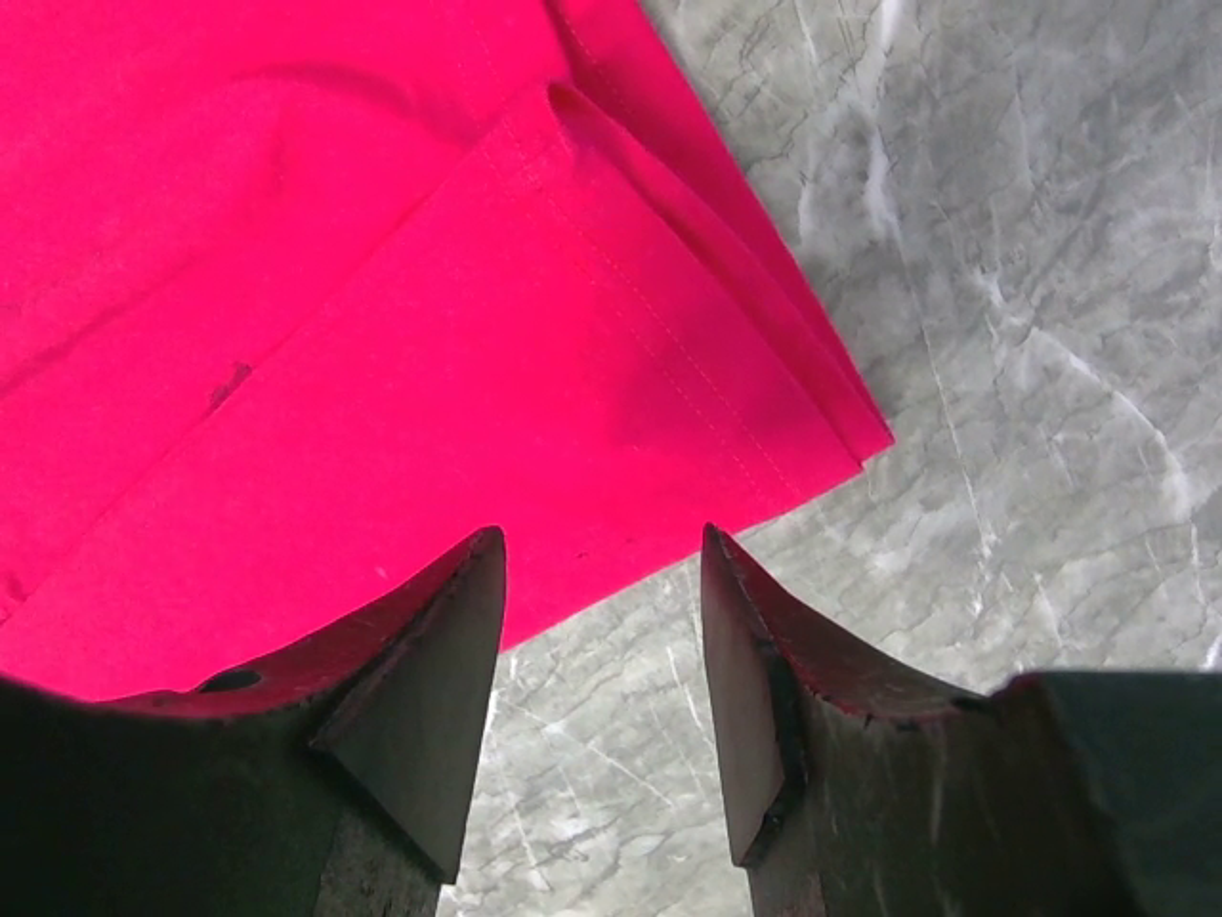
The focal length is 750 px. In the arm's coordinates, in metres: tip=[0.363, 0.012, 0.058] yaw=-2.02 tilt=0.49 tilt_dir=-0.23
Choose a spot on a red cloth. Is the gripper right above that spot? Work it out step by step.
Red cloth: at (375, 277)
Spot straight below the gripper: (626, 464)
Error right in the picture: about -0.059 m
Error up in the picture: about 0.045 m
Picture right, in the arm's axes = (cos(yaw), sin(yaw)) = (cos(-2.02), sin(-2.02)) = (-0.434, -0.901)
Picture up, in the arm's axes = (-sin(yaw), cos(yaw)) = (0.901, -0.434)
Move = error right * picture right + error up * picture up = -0.059 * (-0.434, -0.901) + 0.045 * (0.901, -0.434) = (0.066, 0.034) m
Goal = tip + move = (0.363, 0.012) + (0.066, 0.034) = (0.429, 0.046) m
Length of the move = sqrt(0.066^2 + 0.034^2) = 0.074 m
Lined up (within 0.02 m)? 0.074 >= 0.02, so no
